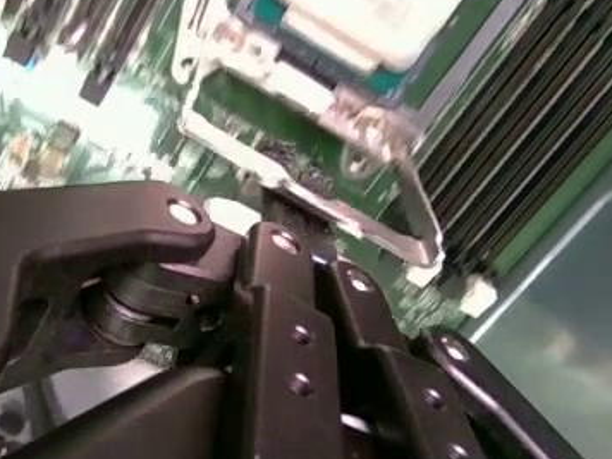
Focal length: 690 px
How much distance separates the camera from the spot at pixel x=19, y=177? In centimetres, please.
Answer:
~19.4 centimetres
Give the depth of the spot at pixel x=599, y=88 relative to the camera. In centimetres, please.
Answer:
~19.8 centimetres
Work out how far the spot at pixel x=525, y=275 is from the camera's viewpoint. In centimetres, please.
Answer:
~21.9 centimetres
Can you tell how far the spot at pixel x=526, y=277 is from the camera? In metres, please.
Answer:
~0.218 metres
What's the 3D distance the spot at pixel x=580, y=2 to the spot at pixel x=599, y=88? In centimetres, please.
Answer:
~2.5 centimetres
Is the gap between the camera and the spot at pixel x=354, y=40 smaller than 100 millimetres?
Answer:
No
